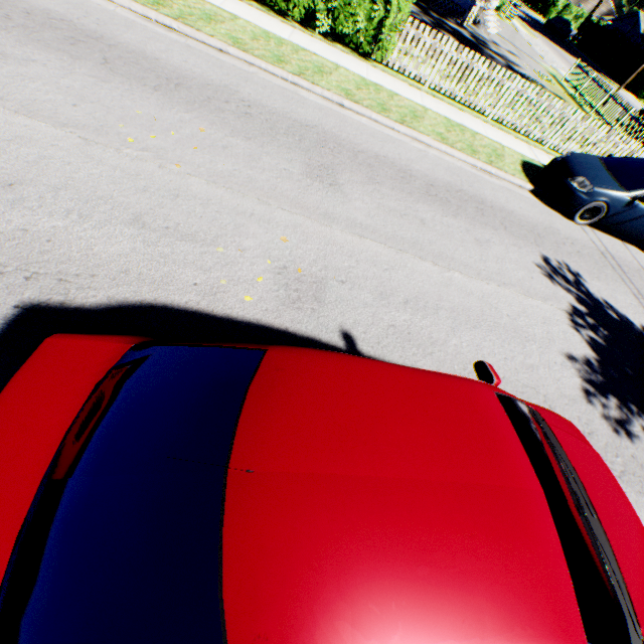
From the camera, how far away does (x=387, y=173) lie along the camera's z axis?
21.4 feet

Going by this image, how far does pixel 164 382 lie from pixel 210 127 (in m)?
5.15

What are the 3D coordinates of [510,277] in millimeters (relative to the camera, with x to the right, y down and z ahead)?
(3529, -838, 6023)

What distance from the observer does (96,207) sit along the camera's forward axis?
368 cm

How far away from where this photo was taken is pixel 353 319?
412 centimetres

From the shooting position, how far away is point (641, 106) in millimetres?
32312

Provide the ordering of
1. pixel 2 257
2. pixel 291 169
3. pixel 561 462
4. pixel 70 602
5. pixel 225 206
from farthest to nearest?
pixel 291 169
pixel 225 206
pixel 2 257
pixel 561 462
pixel 70 602

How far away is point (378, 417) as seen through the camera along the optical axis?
1633mm

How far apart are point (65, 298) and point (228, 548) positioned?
298cm

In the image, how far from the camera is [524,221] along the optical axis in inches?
299

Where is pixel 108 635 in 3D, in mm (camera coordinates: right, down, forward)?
(-711, 1042, 1070)

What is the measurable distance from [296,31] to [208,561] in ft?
38.4

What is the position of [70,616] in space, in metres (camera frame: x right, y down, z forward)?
(-0.86, 1.01, 1.10)

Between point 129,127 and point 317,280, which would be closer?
point 317,280

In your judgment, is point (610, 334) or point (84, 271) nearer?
point (84, 271)

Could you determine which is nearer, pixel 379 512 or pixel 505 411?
pixel 379 512

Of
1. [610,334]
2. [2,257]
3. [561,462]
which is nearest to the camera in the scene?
[561,462]

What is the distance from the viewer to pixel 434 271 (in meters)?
5.29

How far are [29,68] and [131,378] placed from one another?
18.7 ft

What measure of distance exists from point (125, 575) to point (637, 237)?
12584 millimetres

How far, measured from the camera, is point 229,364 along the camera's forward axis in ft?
5.54

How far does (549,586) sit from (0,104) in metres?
6.87

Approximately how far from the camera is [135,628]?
1.07m
